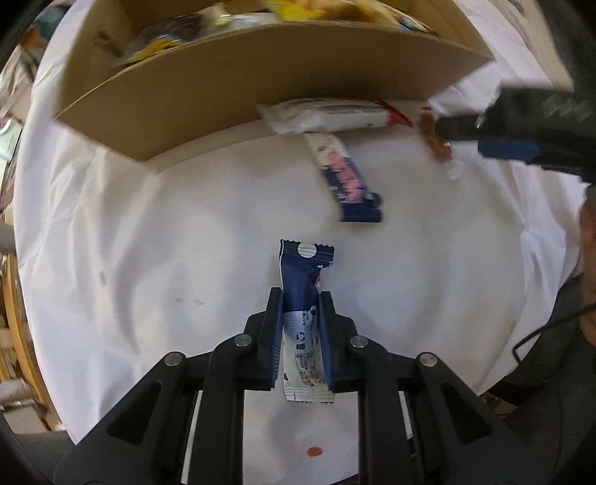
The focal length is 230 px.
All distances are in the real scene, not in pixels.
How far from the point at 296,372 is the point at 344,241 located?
7.5cm

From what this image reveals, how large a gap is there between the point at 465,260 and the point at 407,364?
0.332 ft

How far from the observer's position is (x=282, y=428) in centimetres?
10.5

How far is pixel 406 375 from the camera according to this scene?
62 mm

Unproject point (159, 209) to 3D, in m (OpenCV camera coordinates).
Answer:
(-0.088, -0.019, 0.125)

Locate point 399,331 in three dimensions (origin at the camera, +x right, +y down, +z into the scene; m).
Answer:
(0.059, 0.054, 0.118)

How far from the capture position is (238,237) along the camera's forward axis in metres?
0.12

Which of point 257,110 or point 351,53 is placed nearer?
point 351,53

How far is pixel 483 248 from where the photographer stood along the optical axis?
129 mm

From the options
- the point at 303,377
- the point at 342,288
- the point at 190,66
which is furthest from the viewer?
the point at 342,288

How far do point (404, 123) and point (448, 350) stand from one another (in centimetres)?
15.6

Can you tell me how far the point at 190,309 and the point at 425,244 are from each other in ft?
0.48

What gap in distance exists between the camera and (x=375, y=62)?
9.0 cm

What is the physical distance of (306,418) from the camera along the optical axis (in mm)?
107

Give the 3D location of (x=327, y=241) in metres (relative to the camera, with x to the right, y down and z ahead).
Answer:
(0.016, 0.001, 0.127)

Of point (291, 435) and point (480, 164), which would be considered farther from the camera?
point (480, 164)

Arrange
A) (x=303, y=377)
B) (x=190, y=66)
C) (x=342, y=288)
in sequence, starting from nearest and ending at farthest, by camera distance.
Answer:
1. (x=190, y=66)
2. (x=303, y=377)
3. (x=342, y=288)

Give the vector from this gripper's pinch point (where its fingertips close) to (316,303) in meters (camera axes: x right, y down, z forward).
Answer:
(0.009, -0.003, -0.021)

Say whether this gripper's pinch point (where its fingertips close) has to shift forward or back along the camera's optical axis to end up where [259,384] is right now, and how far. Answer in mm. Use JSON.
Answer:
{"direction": "back", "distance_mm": 68}

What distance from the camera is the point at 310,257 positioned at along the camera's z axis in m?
0.12

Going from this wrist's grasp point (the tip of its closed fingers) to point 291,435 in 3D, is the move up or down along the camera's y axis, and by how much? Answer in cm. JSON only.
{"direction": "down", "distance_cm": 8.6}

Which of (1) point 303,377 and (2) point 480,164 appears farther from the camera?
(2) point 480,164

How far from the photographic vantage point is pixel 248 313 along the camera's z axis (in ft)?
0.39

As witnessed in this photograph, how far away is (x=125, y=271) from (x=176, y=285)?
0.136ft

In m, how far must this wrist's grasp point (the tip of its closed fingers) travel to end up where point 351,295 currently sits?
0.03

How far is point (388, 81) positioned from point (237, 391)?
0.576 ft

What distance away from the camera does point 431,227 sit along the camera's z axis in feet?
0.43
